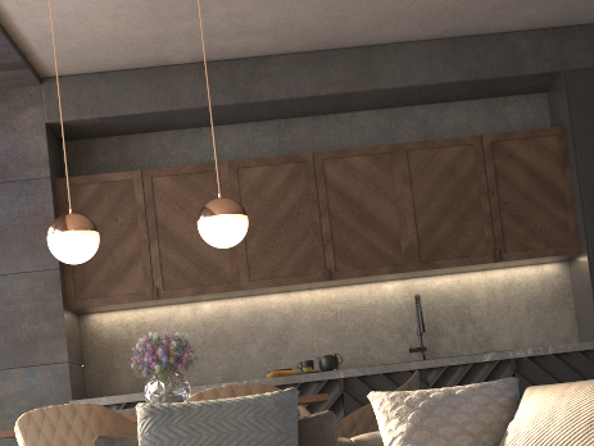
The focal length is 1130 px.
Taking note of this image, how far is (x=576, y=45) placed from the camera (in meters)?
7.57

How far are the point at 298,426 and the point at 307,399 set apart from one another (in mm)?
1232

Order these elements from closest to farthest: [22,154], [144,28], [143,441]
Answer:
[143,441], [144,28], [22,154]

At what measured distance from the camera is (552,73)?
758 centimetres

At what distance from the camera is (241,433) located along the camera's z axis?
3.45 meters

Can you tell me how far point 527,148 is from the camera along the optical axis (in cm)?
759

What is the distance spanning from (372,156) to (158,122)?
1.45 meters

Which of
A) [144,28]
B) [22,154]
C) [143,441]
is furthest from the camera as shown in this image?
[22,154]

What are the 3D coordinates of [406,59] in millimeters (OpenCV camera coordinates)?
(719, -1065, 7547)

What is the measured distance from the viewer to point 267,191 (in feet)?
24.7

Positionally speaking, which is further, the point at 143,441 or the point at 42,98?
the point at 42,98

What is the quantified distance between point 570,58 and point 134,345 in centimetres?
349

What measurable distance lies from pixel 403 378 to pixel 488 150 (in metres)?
1.65

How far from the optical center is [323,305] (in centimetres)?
775

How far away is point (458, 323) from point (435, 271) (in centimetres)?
46

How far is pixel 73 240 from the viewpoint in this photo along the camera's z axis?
17.2 feet

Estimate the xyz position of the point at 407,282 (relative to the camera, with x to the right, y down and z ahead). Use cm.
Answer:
(76, 41, 778)

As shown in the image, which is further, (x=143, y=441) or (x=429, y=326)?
(x=429, y=326)

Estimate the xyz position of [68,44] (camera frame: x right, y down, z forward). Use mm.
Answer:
(-1358, -1057, 6971)

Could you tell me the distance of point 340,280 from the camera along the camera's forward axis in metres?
7.45

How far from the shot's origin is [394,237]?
24.6 ft

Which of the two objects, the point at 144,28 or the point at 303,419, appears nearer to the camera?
the point at 303,419

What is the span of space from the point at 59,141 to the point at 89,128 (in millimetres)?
315
